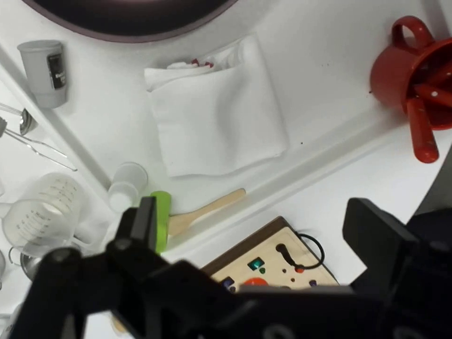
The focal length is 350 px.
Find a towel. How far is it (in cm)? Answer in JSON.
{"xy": [219, 122], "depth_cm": 38.6}
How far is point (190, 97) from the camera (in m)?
0.365
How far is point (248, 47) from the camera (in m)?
0.388
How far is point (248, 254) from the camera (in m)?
0.489
